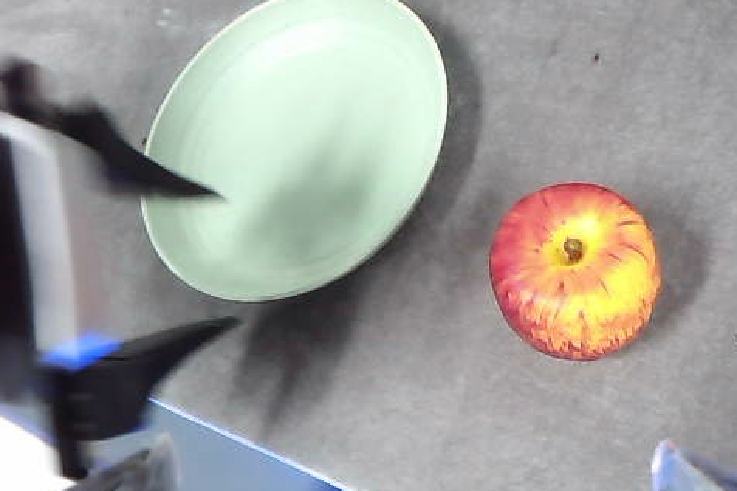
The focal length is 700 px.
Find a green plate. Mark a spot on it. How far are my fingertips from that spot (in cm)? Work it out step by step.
Where the fingertips would meet: pixel (420, 460), depth ≈ 13.4 cm
Green plate: pixel (307, 115), depth ≈ 43.4 cm
Forward = object depth - fingertip depth = 43.4 - 13.4 = 30.0 cm
Right of the fingertips ≈ -7.1 cm
Down from the fingertips ≈ -15.7 cm
Distance = sqrt(forward^2 + right^2 + down^2) = sqrt(30.0^2 + (-7.1)^2 + (-15.7)^2) = 34.6 cm
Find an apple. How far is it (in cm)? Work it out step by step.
Pixel: (575, 265)
Edges: (539, 191), (611, 350)
Apparent size = sqrt((611 - 539)^2 + (350 - 191)^2) = 175 px
Actual size ≈ 7.2 cm
Depth = focal length * actual size / apparent size = 700 * 7.2 / 175 = 28.8 cm
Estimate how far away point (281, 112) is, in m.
0.44
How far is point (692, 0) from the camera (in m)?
0.36
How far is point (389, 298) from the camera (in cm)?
37.7
